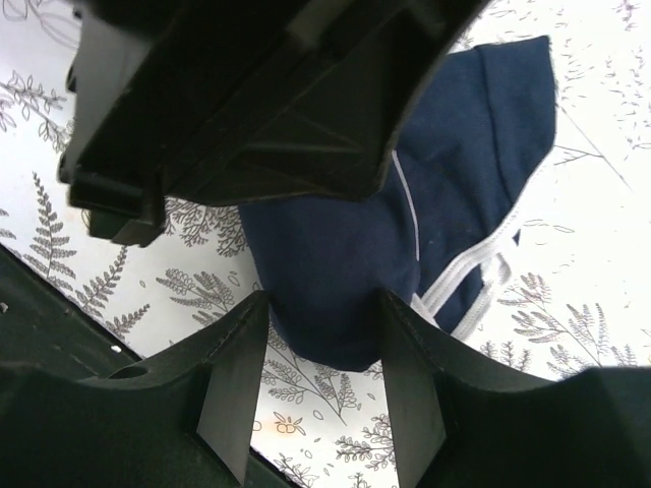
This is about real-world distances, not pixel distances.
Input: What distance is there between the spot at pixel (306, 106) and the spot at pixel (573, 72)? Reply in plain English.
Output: approx 12 cm
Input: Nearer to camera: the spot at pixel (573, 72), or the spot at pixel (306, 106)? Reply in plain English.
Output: It's the spot at pixel (306, 106).
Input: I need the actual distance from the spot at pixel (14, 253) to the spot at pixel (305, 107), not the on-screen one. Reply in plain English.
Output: 15 cm or so.
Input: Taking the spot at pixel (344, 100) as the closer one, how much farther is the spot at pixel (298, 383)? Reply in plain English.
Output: Approximately 9 cm.
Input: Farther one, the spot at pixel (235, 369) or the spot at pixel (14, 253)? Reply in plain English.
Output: My answer is the spot at pixel (14, 253).
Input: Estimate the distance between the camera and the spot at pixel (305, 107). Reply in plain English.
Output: It's about 9 cm away.
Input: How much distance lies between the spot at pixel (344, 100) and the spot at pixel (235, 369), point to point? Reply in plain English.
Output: About 7 cm.
